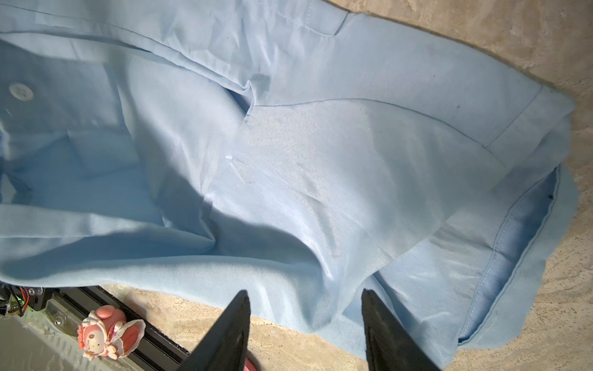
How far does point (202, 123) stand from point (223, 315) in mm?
169

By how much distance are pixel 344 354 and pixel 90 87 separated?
37.8 cm

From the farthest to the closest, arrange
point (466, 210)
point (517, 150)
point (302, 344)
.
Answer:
point (302, 344), point (466, 210), point (517, 150)

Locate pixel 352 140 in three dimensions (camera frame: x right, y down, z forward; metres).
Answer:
(0.040, -0.033, 0.173)

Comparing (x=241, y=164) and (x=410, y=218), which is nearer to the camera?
(x=410, y=218)

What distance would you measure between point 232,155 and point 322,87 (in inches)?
3.88

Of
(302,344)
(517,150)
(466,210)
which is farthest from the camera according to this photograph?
(302,344)

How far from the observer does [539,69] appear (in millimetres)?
160

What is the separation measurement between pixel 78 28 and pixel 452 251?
0.429 m

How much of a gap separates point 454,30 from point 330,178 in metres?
0.150

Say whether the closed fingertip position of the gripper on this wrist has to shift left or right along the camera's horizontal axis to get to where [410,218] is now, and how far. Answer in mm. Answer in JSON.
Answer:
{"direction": "right", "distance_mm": 80}

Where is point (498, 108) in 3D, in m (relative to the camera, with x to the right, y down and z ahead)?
(0.140, -0.050, 0.150)

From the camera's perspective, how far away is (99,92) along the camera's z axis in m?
0.223

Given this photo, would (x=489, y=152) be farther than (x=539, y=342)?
No

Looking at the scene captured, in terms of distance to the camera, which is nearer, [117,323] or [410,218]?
[410,218]

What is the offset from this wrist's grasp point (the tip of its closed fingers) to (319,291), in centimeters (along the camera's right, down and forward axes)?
(1.4, 3.6, 8.2)

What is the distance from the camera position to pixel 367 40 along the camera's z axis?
6.62 inches

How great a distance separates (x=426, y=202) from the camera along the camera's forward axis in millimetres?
157

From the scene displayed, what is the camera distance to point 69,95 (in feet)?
0.750

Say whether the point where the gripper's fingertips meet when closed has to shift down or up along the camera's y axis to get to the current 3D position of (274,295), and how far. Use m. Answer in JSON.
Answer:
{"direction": "down", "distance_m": 0.034}

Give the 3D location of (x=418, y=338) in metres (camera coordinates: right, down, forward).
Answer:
(0.101, 0.130, 0.185)

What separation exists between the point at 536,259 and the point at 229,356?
0.214m

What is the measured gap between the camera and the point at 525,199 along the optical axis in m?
0.158

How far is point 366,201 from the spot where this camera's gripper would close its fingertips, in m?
0.095

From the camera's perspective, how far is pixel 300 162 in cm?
18.2

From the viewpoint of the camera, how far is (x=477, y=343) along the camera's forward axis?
0.167m

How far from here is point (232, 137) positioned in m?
0.190
